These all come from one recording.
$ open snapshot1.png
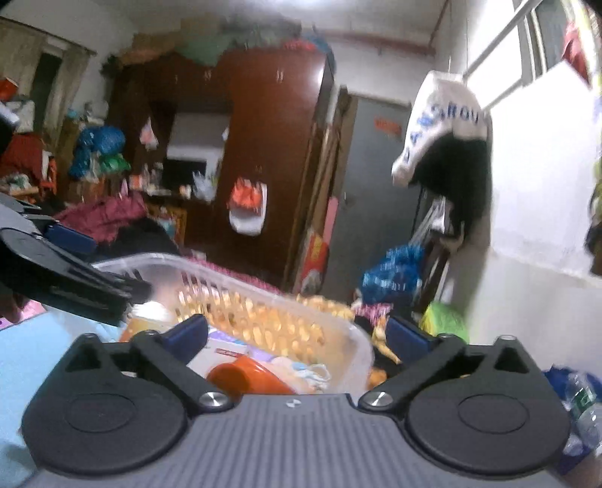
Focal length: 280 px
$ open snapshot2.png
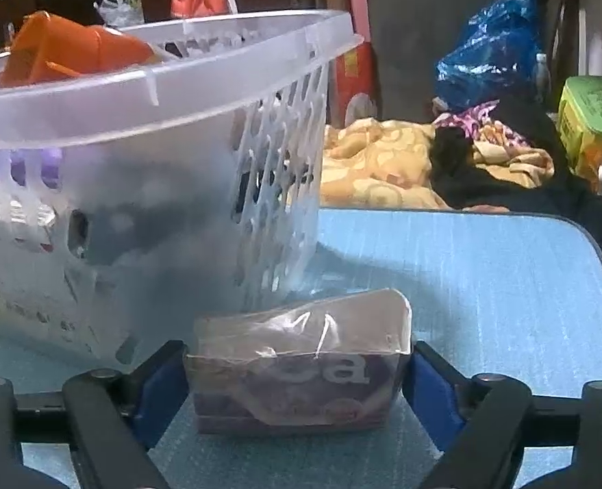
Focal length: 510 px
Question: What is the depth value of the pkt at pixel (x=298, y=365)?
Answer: 0.13 m.

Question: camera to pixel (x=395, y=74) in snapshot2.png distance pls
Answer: 2.51 m.

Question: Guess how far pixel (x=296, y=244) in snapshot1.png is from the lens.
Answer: 2.56 m.

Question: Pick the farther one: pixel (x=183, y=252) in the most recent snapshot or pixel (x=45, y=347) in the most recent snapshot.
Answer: Pixel (x=45, y=347) in the most recent snapshot.

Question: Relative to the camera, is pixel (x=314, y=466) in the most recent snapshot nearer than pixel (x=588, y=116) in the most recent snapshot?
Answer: Yep.

